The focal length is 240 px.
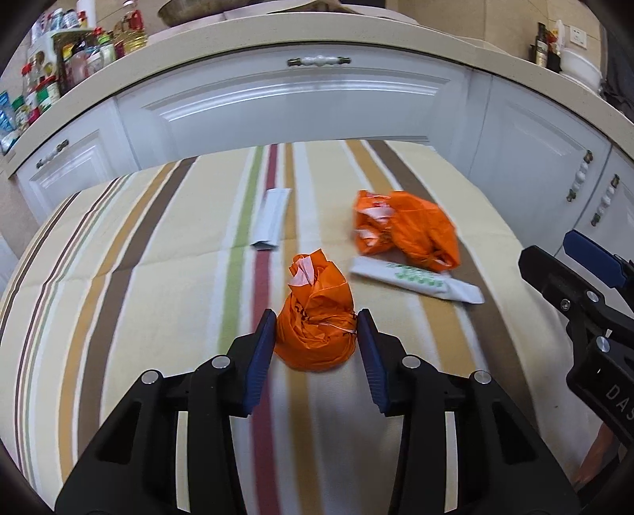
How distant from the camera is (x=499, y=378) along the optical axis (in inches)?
4.20

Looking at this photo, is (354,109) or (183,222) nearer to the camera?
(183,222)

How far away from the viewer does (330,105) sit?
42.4 cm

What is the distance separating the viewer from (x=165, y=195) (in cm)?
25.4

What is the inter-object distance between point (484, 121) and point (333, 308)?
2.150 ft

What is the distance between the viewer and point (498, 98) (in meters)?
0.373

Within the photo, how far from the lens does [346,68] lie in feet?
1.211

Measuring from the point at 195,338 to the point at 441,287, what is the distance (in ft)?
0.529

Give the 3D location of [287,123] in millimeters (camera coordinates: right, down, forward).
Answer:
(-61, -262, 429)

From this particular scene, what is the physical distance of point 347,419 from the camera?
104 mm

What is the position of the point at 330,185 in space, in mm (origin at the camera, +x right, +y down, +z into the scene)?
(12, -73, 245)

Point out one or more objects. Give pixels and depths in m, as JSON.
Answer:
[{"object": "larger crumpled orange bag", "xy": [412, 229], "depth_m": 0.145}, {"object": "striped tablecloth", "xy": [138, 277], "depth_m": 0.168}, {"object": "folded white paper", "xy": [272, 221], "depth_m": 0.201}, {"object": "small knotted orange bag", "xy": [317, 329], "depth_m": 0.106}]

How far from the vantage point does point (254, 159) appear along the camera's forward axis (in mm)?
297

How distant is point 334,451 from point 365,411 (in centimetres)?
2.7

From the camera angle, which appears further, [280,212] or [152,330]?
[280,212]

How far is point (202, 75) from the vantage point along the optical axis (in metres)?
0.305

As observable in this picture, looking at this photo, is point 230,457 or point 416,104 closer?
point 230,457

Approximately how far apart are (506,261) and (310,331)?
0.598 feet
